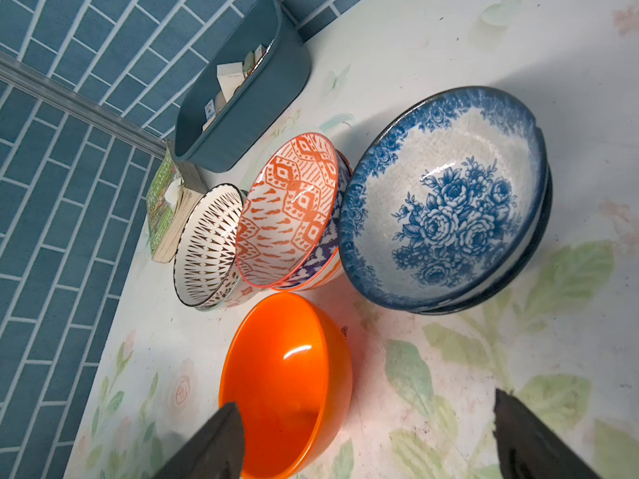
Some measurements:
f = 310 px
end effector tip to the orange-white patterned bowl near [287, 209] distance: 22.3 cm
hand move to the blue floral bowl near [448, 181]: Right by 5.7 cm; up by 2.3 cm; forward by 14.1 cm
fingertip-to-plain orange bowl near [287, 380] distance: 18.6 cm
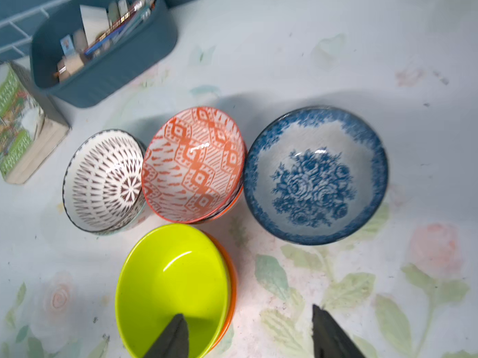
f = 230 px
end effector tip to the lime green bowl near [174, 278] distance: 18.4 cm
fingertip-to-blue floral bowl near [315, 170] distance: 18.3 cm
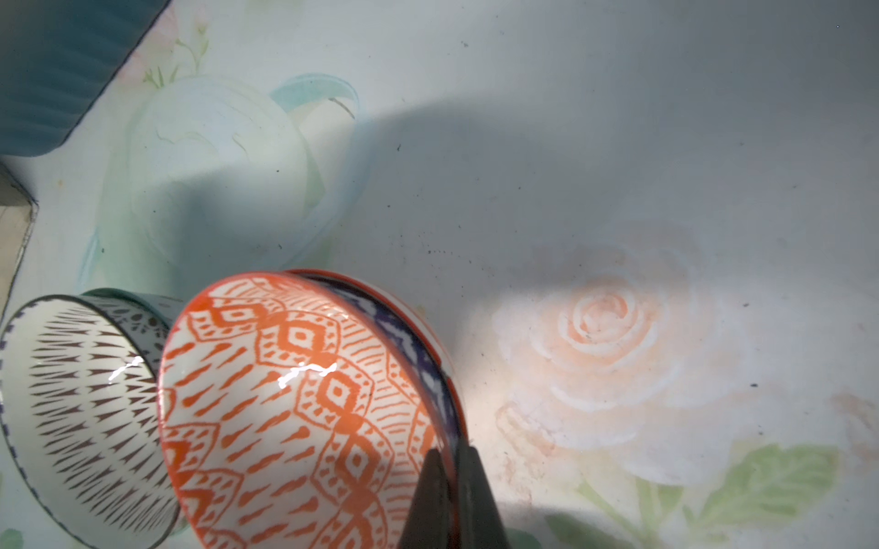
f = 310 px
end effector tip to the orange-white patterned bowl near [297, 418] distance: 7.0 cm
